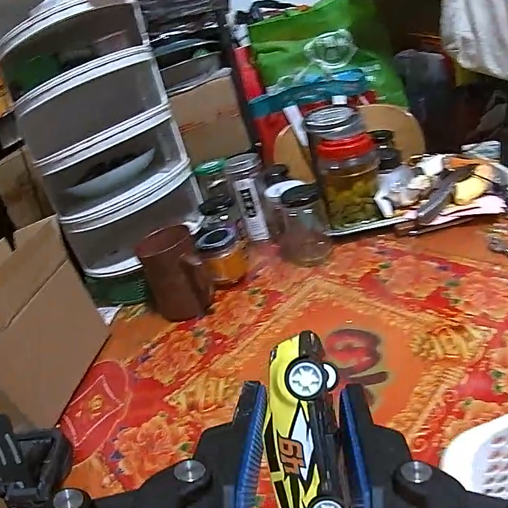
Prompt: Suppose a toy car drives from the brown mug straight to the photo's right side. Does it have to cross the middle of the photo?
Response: yes

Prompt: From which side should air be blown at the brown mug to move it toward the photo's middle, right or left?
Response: left

